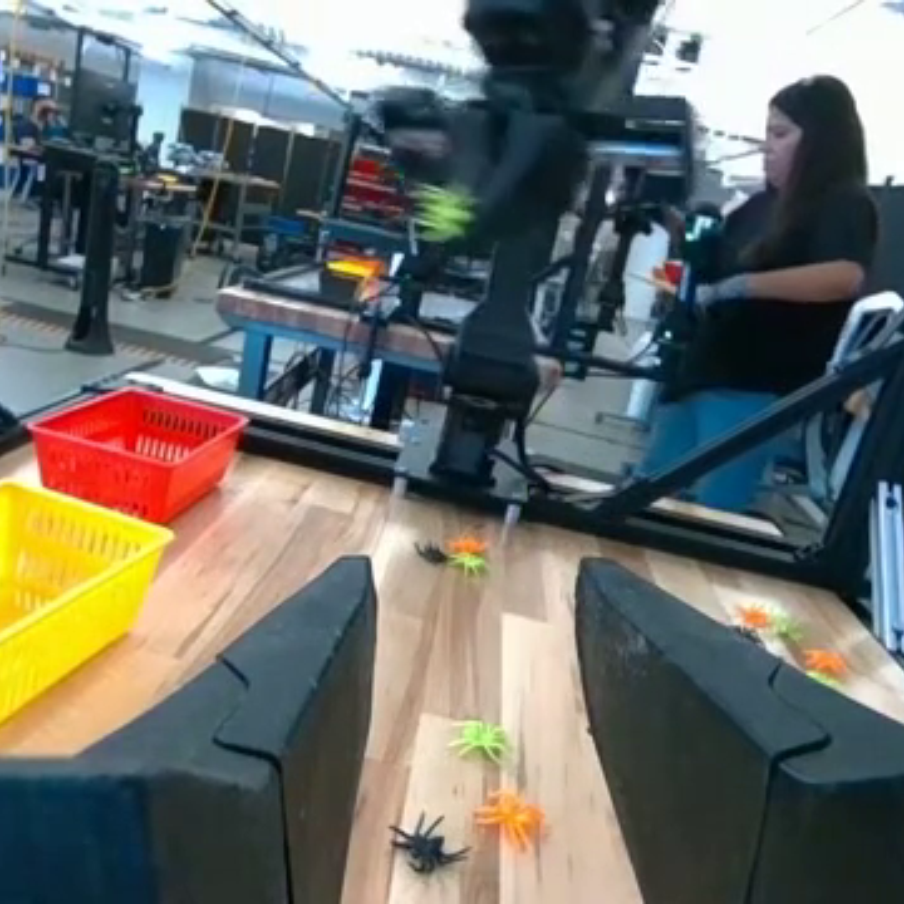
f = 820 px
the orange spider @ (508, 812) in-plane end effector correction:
Right 4 cm, then down 23 cm
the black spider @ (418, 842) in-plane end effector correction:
Left 1 cm, then down 22 cm
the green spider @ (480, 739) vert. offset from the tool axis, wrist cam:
Down 23 cm
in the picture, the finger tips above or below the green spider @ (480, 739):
Above
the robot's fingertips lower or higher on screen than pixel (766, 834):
Higher
